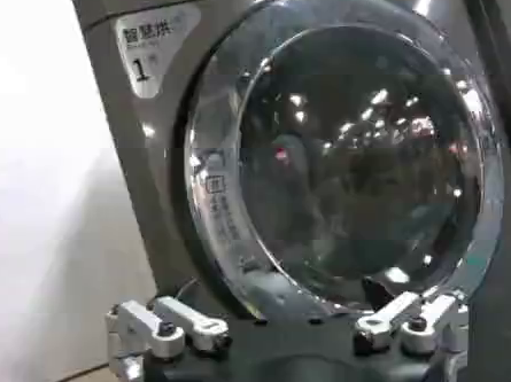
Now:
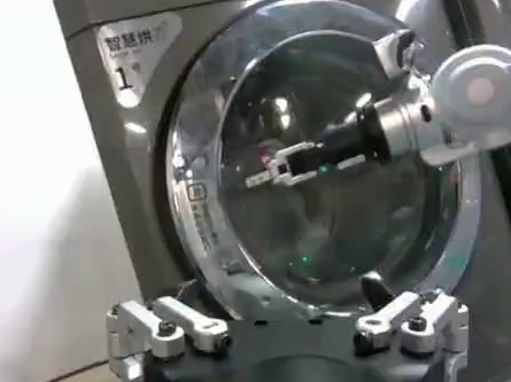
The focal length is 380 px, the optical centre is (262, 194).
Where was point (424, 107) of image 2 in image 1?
moved
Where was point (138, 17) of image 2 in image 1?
[156, 8]
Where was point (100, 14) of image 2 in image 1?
[117, 6]
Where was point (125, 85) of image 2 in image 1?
[142, 76]
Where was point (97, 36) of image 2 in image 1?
[114, 27]
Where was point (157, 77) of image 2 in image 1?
[175, 69]
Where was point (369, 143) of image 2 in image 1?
moved
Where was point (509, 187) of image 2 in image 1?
out of view
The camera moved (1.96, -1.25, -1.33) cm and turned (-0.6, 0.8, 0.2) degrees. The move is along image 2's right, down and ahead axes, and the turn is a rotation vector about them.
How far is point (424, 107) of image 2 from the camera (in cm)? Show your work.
In image 1: it moved, so can't triangulate
Estimated depth ≈ 41.7 cm
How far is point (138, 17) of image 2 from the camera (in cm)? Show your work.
In image 1: (156, 8)
Lens distortion: small
With the camera's turn undone = (156, 8) rotated by (0.6, -0.8, -0.2) degrees = (149, 3)
Shift in y = 3 − 17 = -14 px
Pixels from centre = 3 − 194 = -191 px
Depth = (focal length × move down − pixels from centre × move ahead) / shift = (380 × (-1.25) − (-191) × (-1.33)) / (-14) = (-475 − 254.03) / (-14) = -729.03 / (-14) = 52.1 cm
